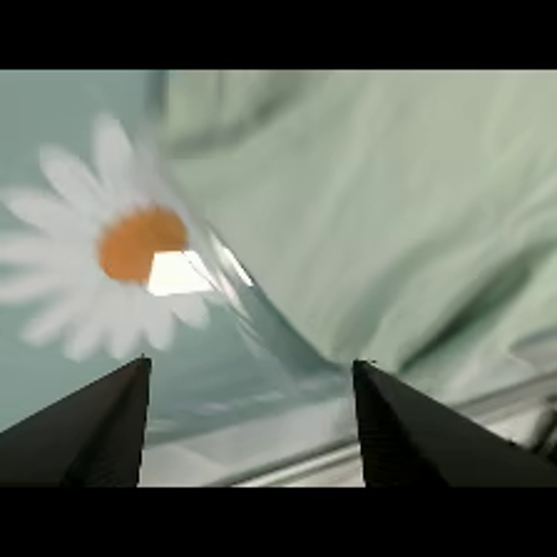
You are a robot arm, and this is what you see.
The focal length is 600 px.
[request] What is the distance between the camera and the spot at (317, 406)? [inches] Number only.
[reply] 15.1
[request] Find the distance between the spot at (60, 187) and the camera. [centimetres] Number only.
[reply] 22.2
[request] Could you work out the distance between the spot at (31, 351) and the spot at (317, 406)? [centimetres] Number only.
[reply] 19.3
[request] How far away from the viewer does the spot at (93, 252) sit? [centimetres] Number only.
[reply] 24.3
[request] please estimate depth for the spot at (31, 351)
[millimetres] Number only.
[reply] 254
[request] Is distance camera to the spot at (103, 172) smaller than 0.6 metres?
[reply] Yes
